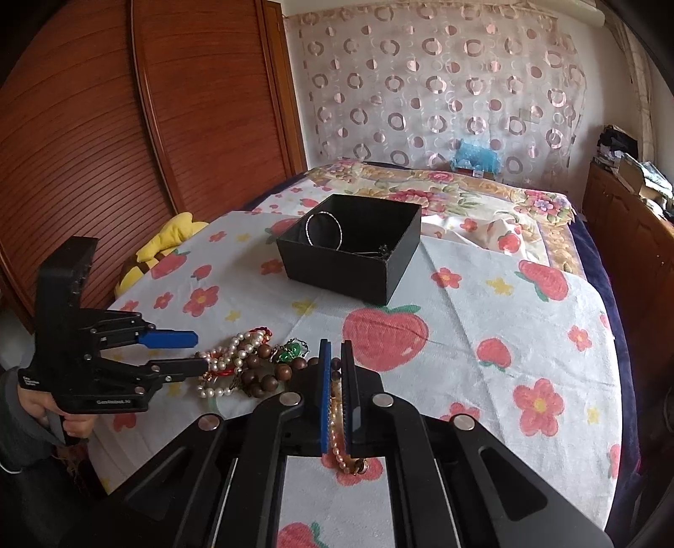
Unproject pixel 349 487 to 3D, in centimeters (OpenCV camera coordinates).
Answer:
(0.9, 13.6, 13.4)

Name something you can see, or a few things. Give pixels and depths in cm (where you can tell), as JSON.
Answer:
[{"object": "silver bangle", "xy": [323, 229]}, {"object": "black open box", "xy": [358, 257], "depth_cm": 23.0}, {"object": "yellow plush toy", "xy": [169, 244], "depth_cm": 59.8}, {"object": "gold chain", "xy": [337, 426]}]

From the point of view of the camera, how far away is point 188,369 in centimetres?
18.0

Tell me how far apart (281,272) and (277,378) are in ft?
0.530

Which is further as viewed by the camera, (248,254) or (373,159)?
(373,159)

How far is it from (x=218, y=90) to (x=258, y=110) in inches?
10.18

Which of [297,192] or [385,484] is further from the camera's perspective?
[297,192]

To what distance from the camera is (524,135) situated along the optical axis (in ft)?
4.147

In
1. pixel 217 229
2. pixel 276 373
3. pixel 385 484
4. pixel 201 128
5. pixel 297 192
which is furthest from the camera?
pixel 297 192

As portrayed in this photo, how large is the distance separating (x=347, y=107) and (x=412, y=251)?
2.052m

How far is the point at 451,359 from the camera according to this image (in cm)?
19.8

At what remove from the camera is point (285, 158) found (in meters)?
1.297

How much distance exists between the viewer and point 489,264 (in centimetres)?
28.1

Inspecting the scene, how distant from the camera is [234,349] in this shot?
0.220m

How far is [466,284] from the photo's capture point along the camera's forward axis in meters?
0.262

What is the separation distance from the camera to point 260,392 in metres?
0.188

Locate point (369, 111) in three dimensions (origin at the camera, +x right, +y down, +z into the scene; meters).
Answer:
(0.268, -1.379, 1.739)

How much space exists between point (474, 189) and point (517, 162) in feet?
2.912
